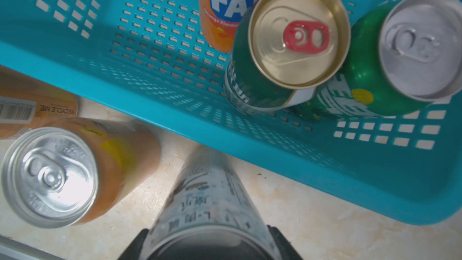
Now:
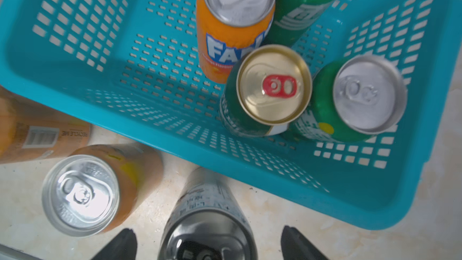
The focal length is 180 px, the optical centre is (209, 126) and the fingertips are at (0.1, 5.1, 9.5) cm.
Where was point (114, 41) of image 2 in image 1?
[101, 2]
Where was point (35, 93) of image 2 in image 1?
out of view
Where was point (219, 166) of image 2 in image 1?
[225, 144]
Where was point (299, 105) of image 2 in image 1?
[332, 62]
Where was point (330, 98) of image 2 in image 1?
[373, 54]
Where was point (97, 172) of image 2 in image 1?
[70, 149]
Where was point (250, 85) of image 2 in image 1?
[267, 37]
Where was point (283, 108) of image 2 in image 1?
[311, 67]
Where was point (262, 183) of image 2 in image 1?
[274, 164]
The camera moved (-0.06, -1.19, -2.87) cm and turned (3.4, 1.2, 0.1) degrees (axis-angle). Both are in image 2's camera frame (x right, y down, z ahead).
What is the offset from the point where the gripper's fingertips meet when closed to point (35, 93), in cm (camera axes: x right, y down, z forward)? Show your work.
Same point in image 1: out of view, so can't triangulate
Estimated depth ≈ 13.5 cm
Right of the camera = (x - centre x) × depth / focal length = (35 - 209) × 13.5 / 180 = -13.1 cm
Down from the camera = (y - centre y) × depth / focal length = (93 - 126) × 13.5 / 180 = -2.5 cm
Offset = (right, down, depth) - fingertips = (-13.1, -2.5, 13.5) - (0.1, 5.1, 9.5) = (-13.2, -7.6, 4.0) cm
Is that point where the fingertips would close? no
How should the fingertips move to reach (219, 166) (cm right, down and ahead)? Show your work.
Same point in image 1: (225, 144)
Lens distortion: small, but non-square pixels can throw off triangulation
Estimated depth ≈ 13.6 cm
Right of the camera ≈ 0.8 cm
Down from the camera ≈ 2.8 cm
Offset = (right, down, depth) - fingertips = (0.8, 2.8, 13.6) - (0.1, 5.1, 9.5) = (0.7, -2.3, 4.1) cm
Is that point where the fingertips would close? no
